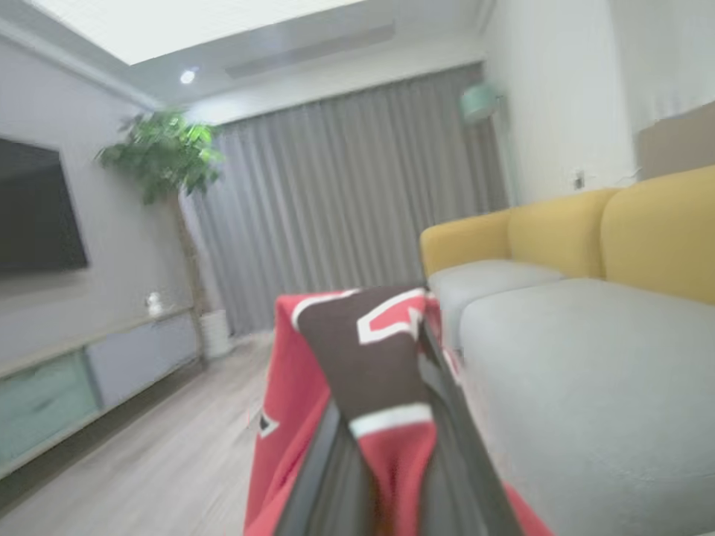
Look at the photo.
Give me the range from the camera to the spot at (712, 313).
Options: 4.3 ft | 1.3 ft | 0.7 ft | 2.3 ft
2.3 ft
Kindly provide the distance between the spot at (325, 47) and the spot at (599, 70).
Options: 15.8 ft | 3.8 ft | 32.3 ft | 7.8 ft
7.8 ft
farther from camera: the spot at (199, 82) than the spot at (599, 70)?
Options: No | Yes
Yes
Compute the depth of the spot at (44, 171) in camera coordinates.
Options: 11.2 ft | 7.1 ft
7.1 ft
Is the spot at (325, 47) located more distant from the camera compared to the spot at (142, 144)?
Options: No | Yes
Yes
What distance is the spot at (503, 122) from the camera at?
Options: 10.4 ft | 38.8 ft | 20.1 ft
10.4 ft
